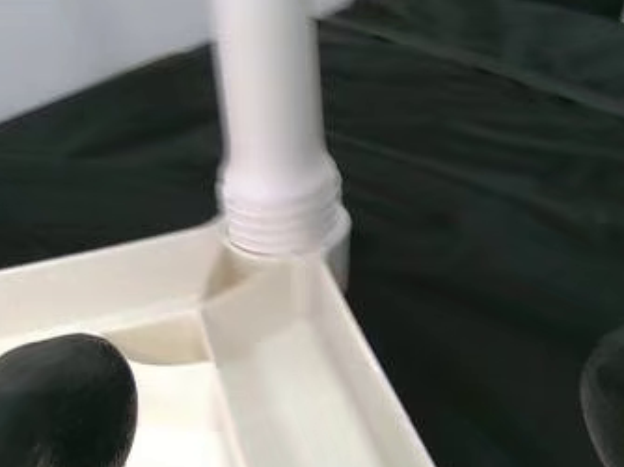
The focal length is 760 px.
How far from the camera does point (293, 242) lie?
0.30 meters

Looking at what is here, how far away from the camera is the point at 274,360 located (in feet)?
0.96

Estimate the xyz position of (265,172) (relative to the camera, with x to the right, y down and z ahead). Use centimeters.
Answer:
(-1.8, -2.3, 29.1)

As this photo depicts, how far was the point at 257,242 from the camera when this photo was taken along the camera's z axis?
0.980 feet

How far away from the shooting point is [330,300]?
296mm

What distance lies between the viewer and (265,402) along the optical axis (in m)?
0.28

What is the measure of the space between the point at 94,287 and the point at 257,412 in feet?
0.27

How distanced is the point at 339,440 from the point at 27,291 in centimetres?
13.1

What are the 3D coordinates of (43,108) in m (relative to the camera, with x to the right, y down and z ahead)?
(-0.173, -0.080, 0.496)

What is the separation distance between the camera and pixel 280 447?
25.6cm

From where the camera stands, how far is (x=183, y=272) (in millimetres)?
303

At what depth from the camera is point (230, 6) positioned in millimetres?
269

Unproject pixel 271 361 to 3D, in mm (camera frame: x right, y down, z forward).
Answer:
(-16, 50, 292)

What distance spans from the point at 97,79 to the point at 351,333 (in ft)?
1.04

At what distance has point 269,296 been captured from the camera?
30.0 centimetres
